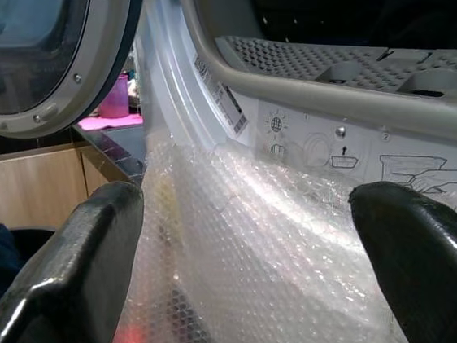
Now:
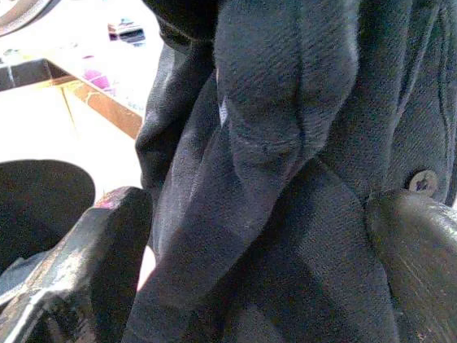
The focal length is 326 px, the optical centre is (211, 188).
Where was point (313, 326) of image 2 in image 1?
out of view
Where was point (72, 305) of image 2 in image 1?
on the gripper
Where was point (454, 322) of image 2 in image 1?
on the gripper
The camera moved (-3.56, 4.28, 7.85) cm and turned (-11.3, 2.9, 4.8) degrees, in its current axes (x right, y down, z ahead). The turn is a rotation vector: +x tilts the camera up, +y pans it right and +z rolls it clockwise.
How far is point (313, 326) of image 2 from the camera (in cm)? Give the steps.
Match in image 1: out of view, so can't triangulate
Depth ≈ 10.4 cm
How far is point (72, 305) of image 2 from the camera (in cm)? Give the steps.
Match in image 1: it moves with the camera, so can't triangulate
Depth ≈ 5.7 cm
